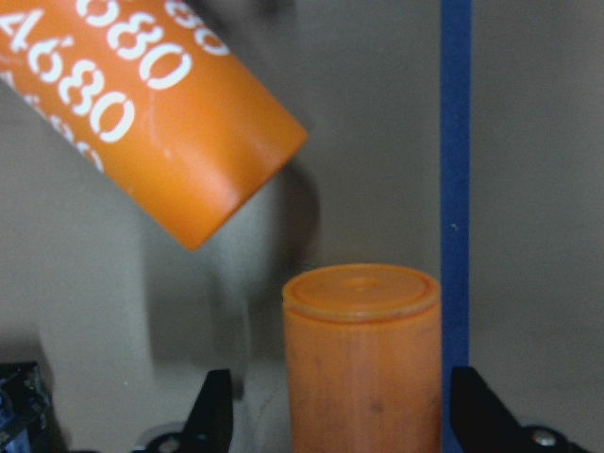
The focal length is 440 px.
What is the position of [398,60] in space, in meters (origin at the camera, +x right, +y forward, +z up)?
(0.030, 0.140, 0.054)

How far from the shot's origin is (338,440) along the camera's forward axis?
0.12 meters

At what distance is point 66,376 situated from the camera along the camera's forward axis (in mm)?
153

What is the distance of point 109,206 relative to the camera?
14.4cm

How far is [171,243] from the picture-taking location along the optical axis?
147 mm

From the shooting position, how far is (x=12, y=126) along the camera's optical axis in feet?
0.46

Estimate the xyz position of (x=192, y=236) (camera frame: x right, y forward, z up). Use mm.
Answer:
(-28, 107, -2)

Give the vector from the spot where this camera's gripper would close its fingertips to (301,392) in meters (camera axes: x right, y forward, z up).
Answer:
(-0.013, -0.035, 0.011)

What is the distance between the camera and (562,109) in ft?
0.48

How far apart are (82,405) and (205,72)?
0.413 ft

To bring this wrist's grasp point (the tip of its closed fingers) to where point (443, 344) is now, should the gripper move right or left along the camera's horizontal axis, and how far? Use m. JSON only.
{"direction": "right", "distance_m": 0.037}

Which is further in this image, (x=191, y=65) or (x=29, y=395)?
(x=29, y=395)

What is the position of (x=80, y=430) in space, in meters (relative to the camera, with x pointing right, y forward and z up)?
(-0.080, 0.157, -0.073)

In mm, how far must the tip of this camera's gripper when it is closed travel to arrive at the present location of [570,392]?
87

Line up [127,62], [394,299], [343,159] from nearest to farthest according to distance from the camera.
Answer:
1. [127,62]
2. [394,299]
3. [343,159]

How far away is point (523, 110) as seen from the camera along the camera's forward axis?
0.14 meters

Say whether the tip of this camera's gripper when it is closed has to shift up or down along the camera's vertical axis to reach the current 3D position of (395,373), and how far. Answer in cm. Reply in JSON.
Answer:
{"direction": "up", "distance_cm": 2.0}

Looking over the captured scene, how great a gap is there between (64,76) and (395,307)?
96 mm

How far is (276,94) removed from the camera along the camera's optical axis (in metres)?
0.14

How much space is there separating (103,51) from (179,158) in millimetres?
27

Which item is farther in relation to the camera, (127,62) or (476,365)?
(476,365)

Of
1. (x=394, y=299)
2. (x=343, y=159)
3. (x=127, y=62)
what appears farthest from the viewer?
(x=343, y=159)

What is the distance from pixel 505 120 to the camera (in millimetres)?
145

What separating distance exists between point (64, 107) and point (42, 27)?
0.054ft

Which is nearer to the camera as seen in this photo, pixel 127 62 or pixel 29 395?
pixel 127 62

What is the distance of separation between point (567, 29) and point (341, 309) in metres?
0.12

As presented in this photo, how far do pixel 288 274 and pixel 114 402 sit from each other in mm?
77
